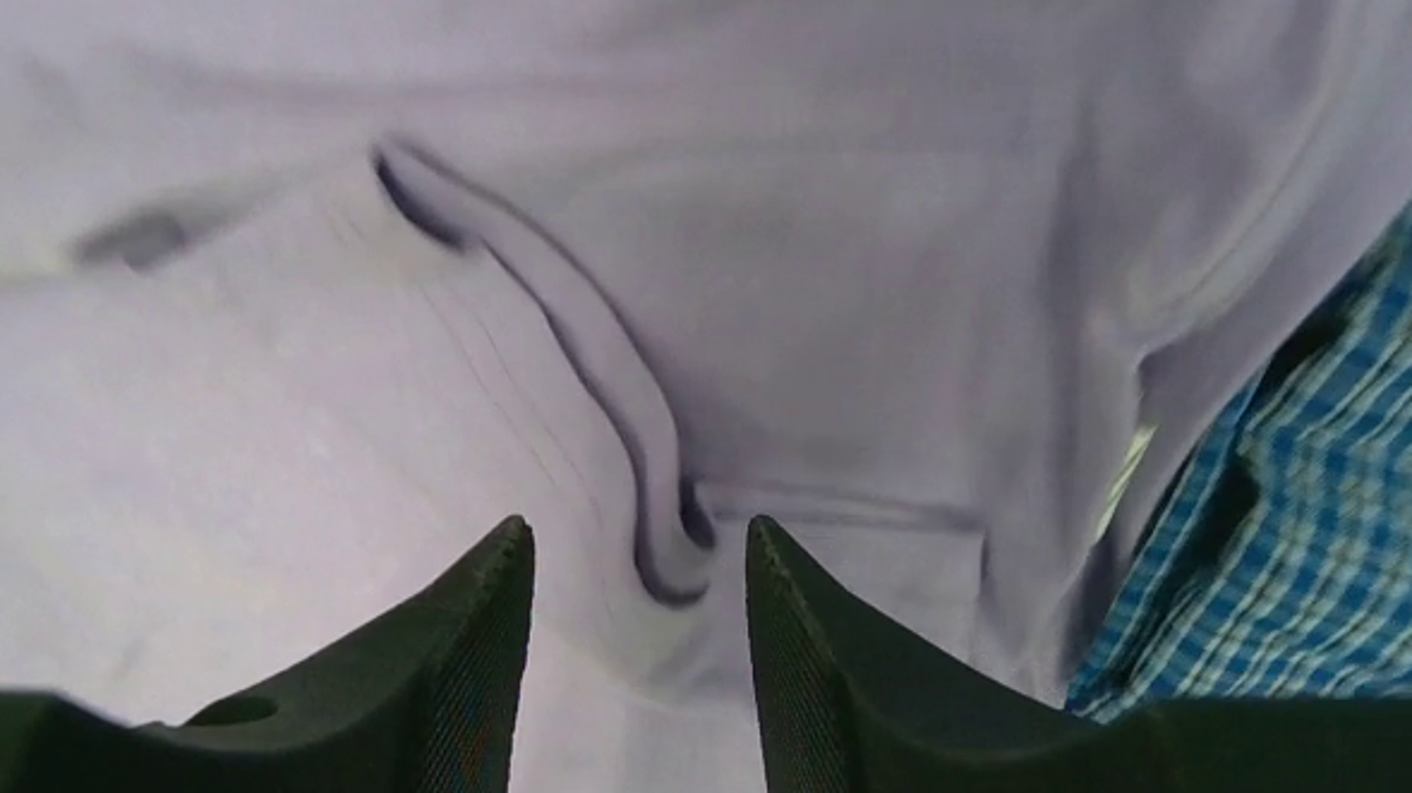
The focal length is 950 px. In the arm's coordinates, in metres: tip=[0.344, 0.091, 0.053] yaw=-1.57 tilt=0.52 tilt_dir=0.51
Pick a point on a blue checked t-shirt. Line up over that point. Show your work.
Blue checked t-shirt: at (1271, 576)
Going straight down, the gripper lands at: (699, 421)
Offset right in the picture ≈ 0.094 m
Offset up in the picture ≈ 0.000 m
Picture right, in the arm's axes = (cos(yaw), sin(yaw)) = (cos(-1.57), sin(-1.57)) = (0.001, -1.000)
Picture up, in the arm's axes = (-sin(yaw), cos(yaw)) = (1.000, 0.001)
Move = offset right * picture right + offset up * picture up = 0.094 * (0.001, -1.000) + 0.000 * (1.000, 0.001) = (0.000, -0.094) m
Target = tip + move = (0.344, 0.091) + (0.000, -0.094) = (0.344, -0.003) m
Distance to move = sqrt(0.000^2 + (-0.094)^2) = 0.094 m
Lined up to begin with (within 0.02 m)? 0.094 >= 0.02, so no
